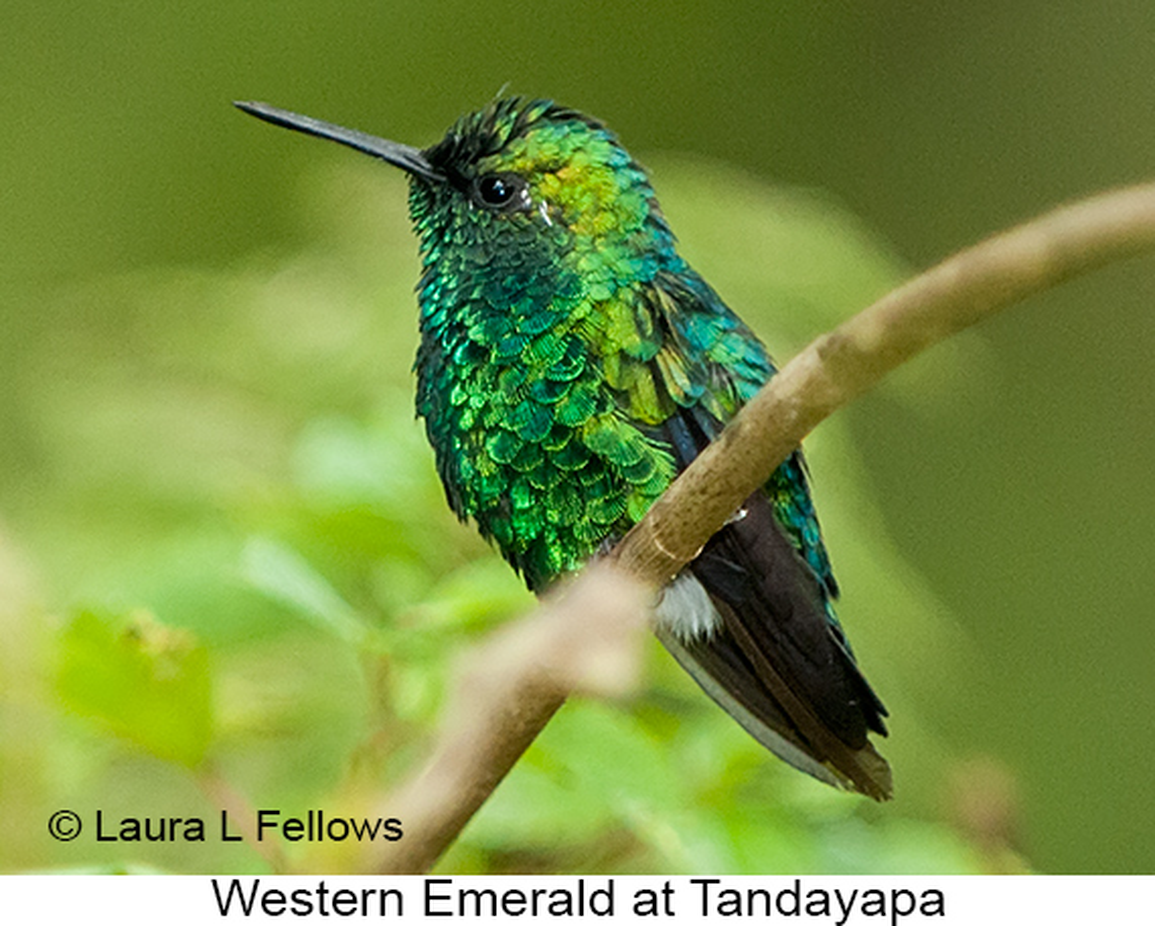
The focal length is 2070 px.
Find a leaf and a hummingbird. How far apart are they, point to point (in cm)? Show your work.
Leaf: at (138, 683), depth ≈ 15.7 cm
Hummingbird: at (612, 408), depth ≈ 18.0 cm
Gap in the image plane ≈ 4.2 cm
Depth gap = 18.0 - 15.7 = 2.3 cm
Total distance = sqrt(gap in the image plane^2 + depth gap^2) = sqrt(4.2^2 + 2.3^2) = 4.8 cm
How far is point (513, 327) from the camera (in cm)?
18.1
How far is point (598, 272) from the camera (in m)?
0.18
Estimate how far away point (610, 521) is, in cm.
18.1
